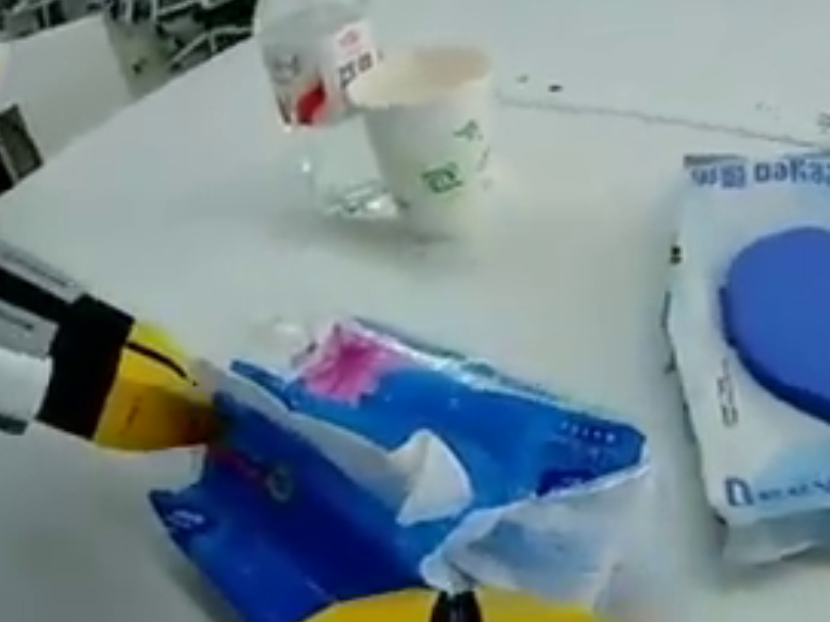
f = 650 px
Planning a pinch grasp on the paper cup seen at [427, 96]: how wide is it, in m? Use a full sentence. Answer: The paper cup seen at [427, 96] is approximately 0.057 m in width.
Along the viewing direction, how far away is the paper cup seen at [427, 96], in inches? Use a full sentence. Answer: The paper cup seen at [427, 96] is at a depth of 12.0 in.
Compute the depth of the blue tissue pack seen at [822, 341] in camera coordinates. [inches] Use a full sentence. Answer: Measured from the camera, the blue tissue pack seen at [822, 341] is 8.8 in away.
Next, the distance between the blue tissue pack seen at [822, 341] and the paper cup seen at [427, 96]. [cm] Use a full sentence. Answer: The segment joining the blue tissue pack seen at [822, 341] and the paper cup seen at [427, 96] has a length of 21.0 cm.
